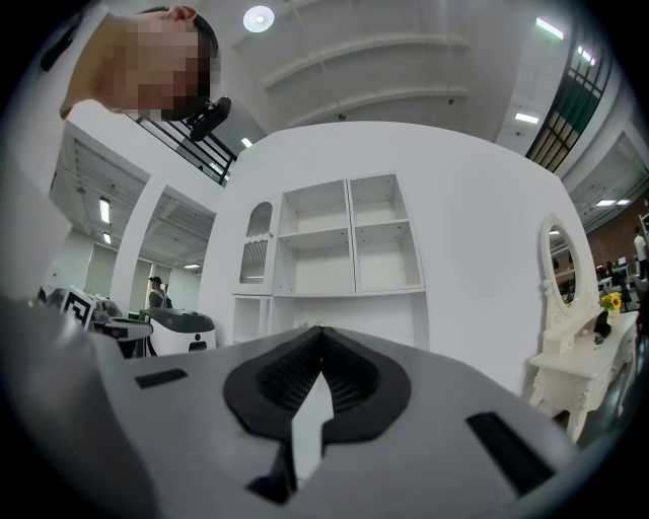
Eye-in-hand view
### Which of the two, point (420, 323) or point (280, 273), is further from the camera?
Point (280, 273) sits farther back.

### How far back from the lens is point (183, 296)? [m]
Looks like 4.79 m.

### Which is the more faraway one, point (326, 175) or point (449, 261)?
Farther: point (326, 175)

